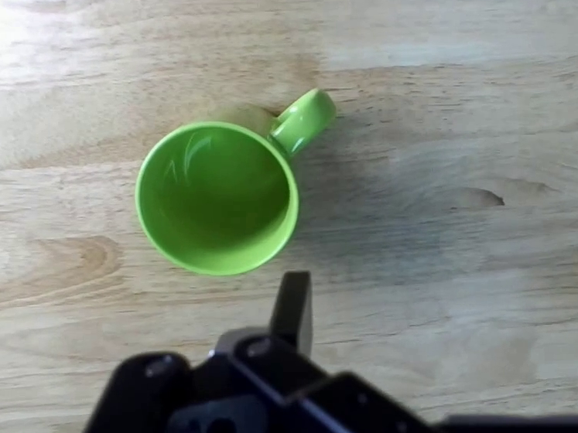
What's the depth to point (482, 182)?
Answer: Looks like 39.5 centimetres.
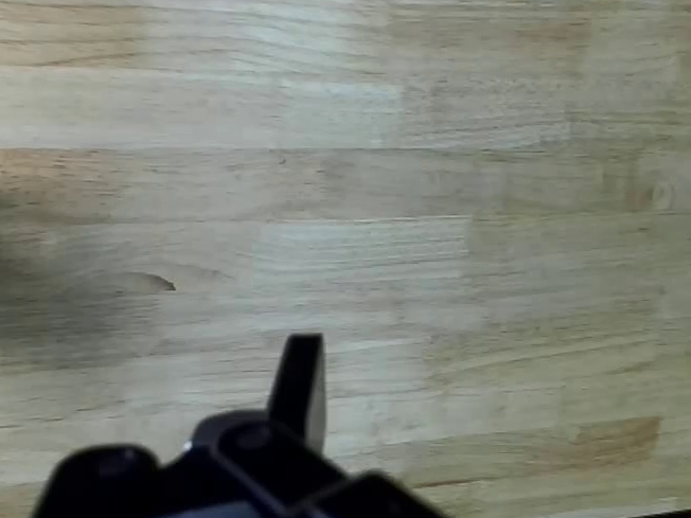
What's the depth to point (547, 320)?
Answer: Looks like 63.9 centimetres.
